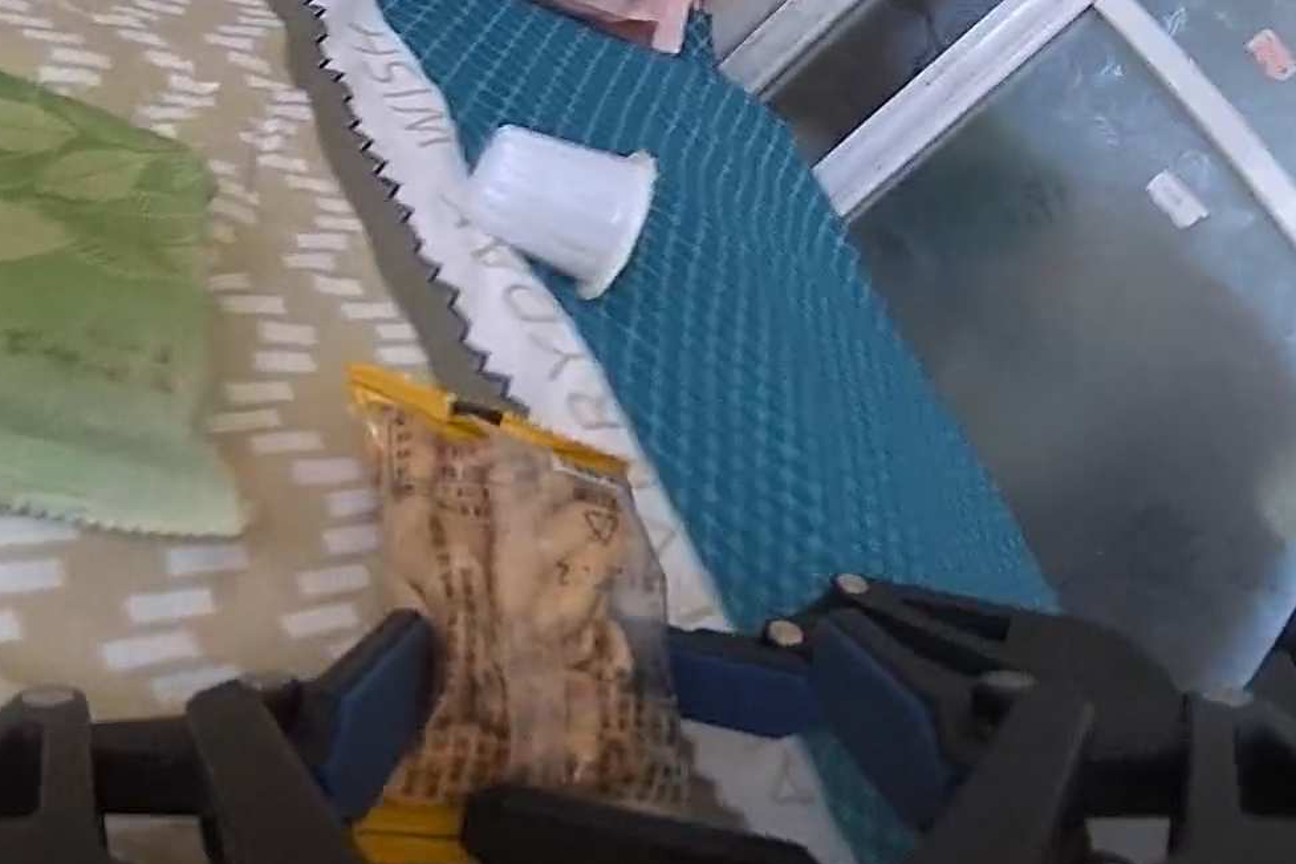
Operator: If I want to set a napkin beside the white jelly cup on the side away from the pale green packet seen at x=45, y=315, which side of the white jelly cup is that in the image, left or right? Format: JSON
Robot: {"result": "right"}
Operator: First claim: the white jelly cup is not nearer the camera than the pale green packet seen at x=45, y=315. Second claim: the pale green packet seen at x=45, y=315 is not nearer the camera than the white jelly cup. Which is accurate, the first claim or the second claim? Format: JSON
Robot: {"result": "the first claim"}
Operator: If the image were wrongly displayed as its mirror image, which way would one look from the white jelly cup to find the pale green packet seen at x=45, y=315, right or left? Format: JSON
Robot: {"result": "right"}
